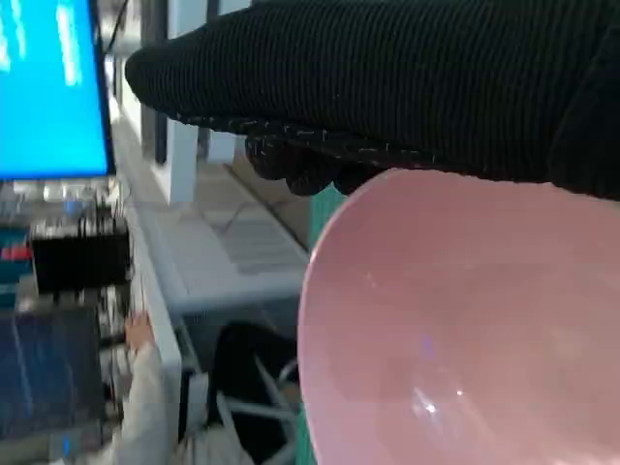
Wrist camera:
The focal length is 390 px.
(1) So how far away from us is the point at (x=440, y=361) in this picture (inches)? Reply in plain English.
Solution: The estimated depth of the point at (x=440, y=361) from the camera is 6.0 inches.
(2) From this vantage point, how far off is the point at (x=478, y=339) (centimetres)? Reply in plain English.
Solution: The camera sees the point at (x=478, y=339) at a depth of 14.3 centimetres.
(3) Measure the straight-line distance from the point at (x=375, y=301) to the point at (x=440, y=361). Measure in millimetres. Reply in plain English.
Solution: The estimated distance from the point at (x=440, y=361) to the point at (x=375, y=301) is 35 millimetres.
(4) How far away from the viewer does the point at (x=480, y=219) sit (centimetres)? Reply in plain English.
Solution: From the viewpoint of this photo, the point at (x=480, y=219) is 12.1 centimetres away.
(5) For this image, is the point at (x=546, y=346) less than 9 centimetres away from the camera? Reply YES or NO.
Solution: NO.
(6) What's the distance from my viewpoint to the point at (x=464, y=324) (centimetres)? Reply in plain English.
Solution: Seen from the camera, the point at (x=464, y=324) lies at a depth of 14.4 centimetres.
